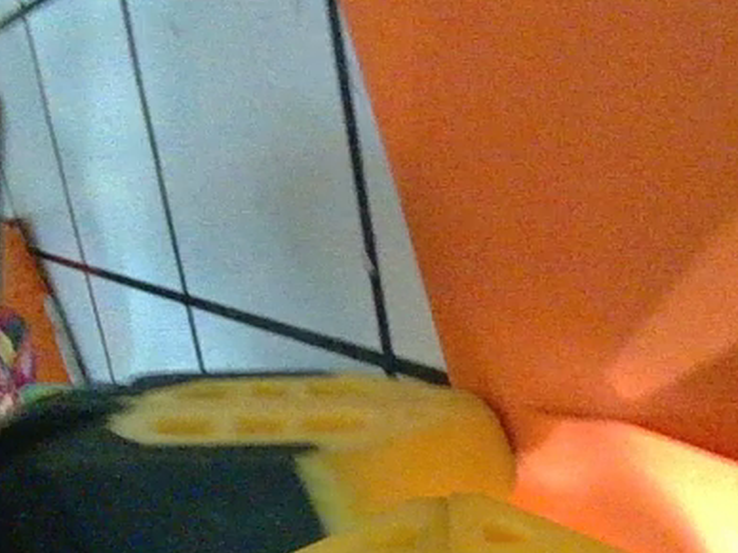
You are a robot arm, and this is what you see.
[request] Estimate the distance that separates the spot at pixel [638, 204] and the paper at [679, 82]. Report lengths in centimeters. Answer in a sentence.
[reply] It comes to 1.7 centimeters.
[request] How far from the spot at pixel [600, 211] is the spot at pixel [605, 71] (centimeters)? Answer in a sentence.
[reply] The distance is about 1.9 centimeters.
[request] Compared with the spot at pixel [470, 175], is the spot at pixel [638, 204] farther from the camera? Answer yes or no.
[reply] no
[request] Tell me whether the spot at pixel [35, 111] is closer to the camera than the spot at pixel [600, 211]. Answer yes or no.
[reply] no
